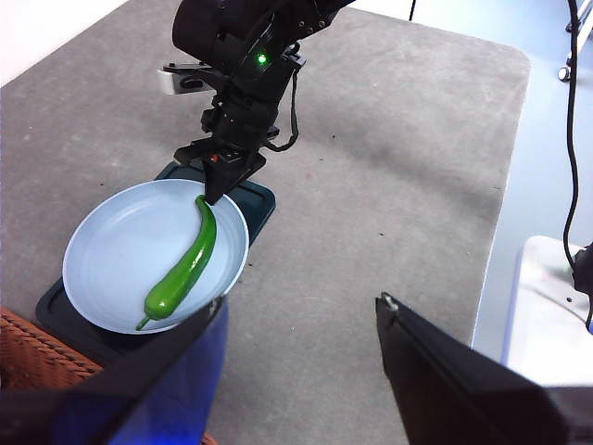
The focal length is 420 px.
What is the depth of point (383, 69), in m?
0.74
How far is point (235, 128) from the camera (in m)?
0.42
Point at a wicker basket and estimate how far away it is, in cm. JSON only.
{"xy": [35, 361], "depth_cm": 38.5}
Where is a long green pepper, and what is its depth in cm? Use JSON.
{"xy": [163, 298], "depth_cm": 44.3}
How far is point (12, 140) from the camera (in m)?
0.61
